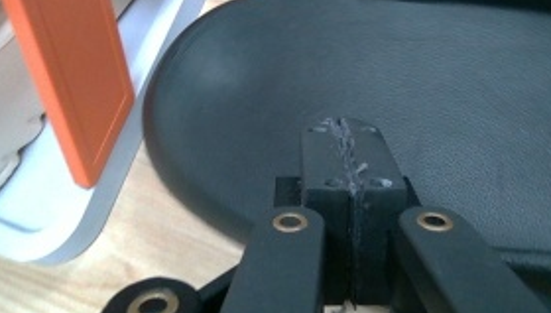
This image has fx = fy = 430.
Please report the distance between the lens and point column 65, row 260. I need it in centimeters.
16.1 centimeters.
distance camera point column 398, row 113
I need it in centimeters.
13.0 centimeters.
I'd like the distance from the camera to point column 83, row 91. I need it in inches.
5.4 inches.
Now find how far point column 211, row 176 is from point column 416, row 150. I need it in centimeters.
6.6 centimeters.
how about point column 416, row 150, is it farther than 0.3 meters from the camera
Nope.
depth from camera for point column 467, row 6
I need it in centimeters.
13.9 centimeters.
